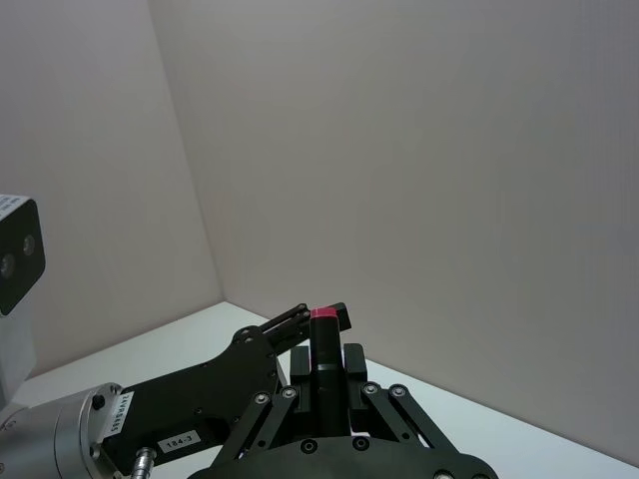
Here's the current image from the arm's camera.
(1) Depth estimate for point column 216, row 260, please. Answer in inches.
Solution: Depth: 34.0 inches.
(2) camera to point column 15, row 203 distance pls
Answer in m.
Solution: Estimated at 0.165 meters.
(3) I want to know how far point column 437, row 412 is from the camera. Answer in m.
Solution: 0.421 meters from the camera.
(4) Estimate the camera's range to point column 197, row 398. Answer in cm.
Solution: The camera is 21.1 centimeters from point column 197, row 398.
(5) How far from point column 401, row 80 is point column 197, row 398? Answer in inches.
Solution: They're about 12.8 inches apart.
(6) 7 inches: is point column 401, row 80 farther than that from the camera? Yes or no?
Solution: Yes
